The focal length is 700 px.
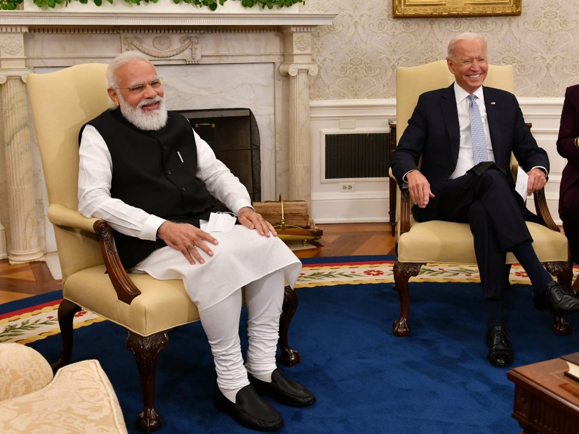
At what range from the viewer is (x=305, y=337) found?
3.08m

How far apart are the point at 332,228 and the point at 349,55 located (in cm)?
130

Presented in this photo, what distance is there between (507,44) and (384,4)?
0.96m

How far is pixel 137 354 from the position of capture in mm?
2289

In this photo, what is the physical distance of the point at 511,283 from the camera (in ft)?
12.4

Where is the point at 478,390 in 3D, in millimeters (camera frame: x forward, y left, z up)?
(2546, -690, -637)

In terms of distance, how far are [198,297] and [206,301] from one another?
33 mm

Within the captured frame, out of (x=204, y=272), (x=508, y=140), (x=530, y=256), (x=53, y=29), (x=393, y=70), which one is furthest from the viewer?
(x=393, y=70)

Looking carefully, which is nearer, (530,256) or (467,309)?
(530,256)

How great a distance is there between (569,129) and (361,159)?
6.66 feet

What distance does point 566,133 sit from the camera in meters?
3.52

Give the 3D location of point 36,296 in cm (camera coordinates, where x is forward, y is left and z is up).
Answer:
(371, 134, -42)

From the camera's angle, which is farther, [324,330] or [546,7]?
[546,7]

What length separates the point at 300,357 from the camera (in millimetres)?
2836

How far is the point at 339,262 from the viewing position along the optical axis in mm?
4249

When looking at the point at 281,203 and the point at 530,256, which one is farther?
the point at 281,203

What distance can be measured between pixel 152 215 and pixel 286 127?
111 inches

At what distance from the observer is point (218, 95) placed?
197 inches

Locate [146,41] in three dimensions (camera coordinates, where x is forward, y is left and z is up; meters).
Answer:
(4.72, 0.97, 1.19)

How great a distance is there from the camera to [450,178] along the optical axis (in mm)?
3260

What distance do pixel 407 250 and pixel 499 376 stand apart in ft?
2.15

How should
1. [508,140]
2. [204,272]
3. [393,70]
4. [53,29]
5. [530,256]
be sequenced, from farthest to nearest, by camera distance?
[393,70] → [53,29] → [508,140] → [530,256] → [204,272]

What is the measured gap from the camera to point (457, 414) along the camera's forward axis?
2382 mm
